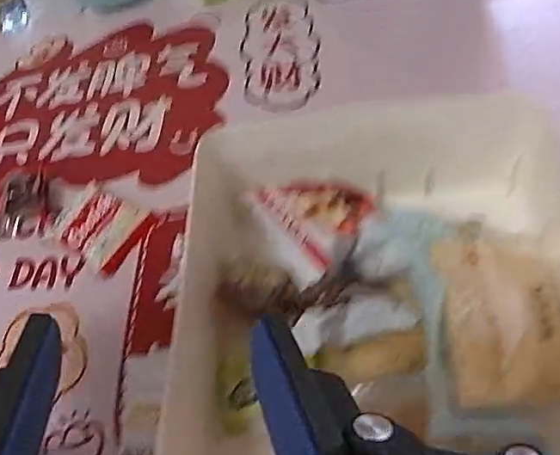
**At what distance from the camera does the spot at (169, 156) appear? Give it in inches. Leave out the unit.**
18.5

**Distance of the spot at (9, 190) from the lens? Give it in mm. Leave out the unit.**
448

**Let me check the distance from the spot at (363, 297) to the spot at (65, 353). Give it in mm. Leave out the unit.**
218

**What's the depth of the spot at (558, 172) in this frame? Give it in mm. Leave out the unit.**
307

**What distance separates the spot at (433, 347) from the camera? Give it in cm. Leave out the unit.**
26.7

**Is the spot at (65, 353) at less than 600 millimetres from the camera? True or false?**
True.

